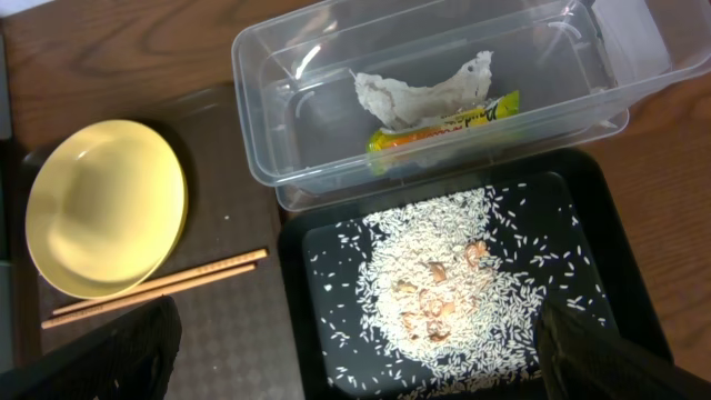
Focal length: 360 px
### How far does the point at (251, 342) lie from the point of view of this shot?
34.0 centimeters

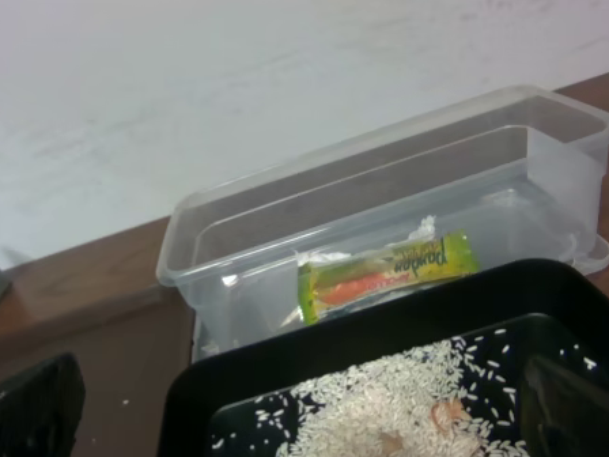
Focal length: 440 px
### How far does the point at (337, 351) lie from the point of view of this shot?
30.7 centimeters

